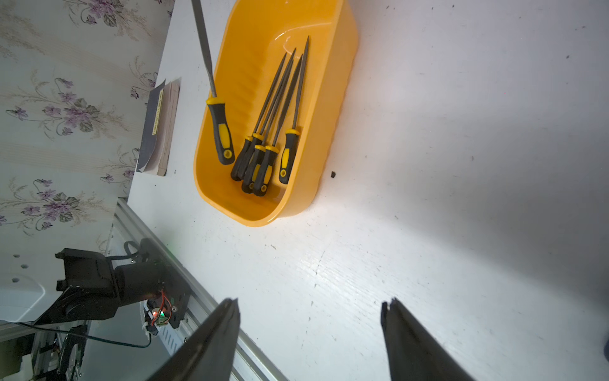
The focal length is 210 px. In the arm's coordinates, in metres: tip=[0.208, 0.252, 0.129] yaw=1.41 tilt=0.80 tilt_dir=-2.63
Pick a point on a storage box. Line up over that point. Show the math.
Storage box: pixel (332, 109)
Spot straight below the gripper: (377, 264)
Error right in the picture ≈ -0.033 m
Error up in the picture ≈ 0.141 m
Picture right, in the arm's axes = (cos(yaw), sin(yaw)) = (cos(1.41), sin(1.41)) = (0.160, 0.987)
Picture up, in the arm's axes = (-sin(yaw), cos(yaw)) = (-0.987, 0.160)
Move = error right · picture right + error up · picture up = -0.033 · (0.160, 0.987) + 0.141 · (-0.987, 0.160) = (-0.144, -0.010) m
New position = tip + move = (0.208, 0.252) + (-0.144, -0.010) = (0.064, 0.242) m
Length of the move = √((-0.144)² + (-0.010)²) = 0.144 m
Already lined up (within 0.02 m)? 0.144 ≥ 0.02, so no
